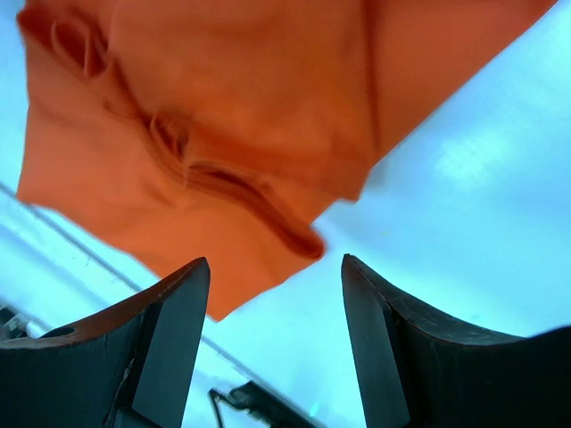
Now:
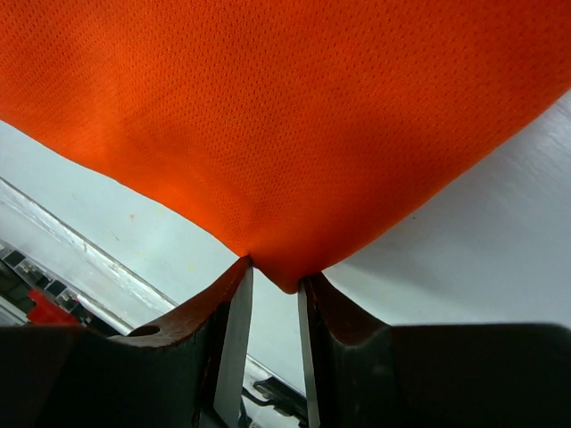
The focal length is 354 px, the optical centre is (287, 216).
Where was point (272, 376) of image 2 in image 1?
[250, 380]
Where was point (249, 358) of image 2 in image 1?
[231, 363]
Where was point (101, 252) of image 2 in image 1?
[103, 267]
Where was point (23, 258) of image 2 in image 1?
out of view
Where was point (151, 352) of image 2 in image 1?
on the gripper
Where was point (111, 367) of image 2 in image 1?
on the gripper
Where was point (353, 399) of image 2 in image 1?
on the gripper
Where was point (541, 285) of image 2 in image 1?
[456, 263]
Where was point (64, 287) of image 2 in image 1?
[13, 315]
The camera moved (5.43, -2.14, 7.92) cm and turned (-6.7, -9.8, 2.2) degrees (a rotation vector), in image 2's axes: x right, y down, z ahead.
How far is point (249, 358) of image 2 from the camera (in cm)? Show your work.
Same point in image 1: (231, 363)
Lens distortion: small
Without the rotation = (231, 363) rotated by (6.7, 9.8, -2.2) degrees = (298, 316)
Shift in x = 298 - 249 = 49 px
Pixels from centre = 298 - 287 = 11 px
Depth = (focal length * move right - pixels from centre * move ahead) / shift = (354 * 5.43 - 11 * 7.92) / 49 = (1922.22 - 87.12) / 49 = 1835.1 / 49 = 37.5 cm
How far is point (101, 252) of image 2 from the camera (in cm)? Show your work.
Same point in image 1: (103, 267)
Lens distortion: small
Without the rotation = (103, 267) rotated by (6.7, 9.8, -2.2) degrees = (177, 228)
Shift in x = 177 - 101 = 76 px
Pixels from centre = 177 - 287 = -110 px
Depth = (focal length * move right - pixels from centre * move ahead) / shift = (354 * 5.43 - (-110) * 7.92) / 76 = (1922.22 - (-871.2)) / 76 = 2793.42 / 76 = 36.8 cm
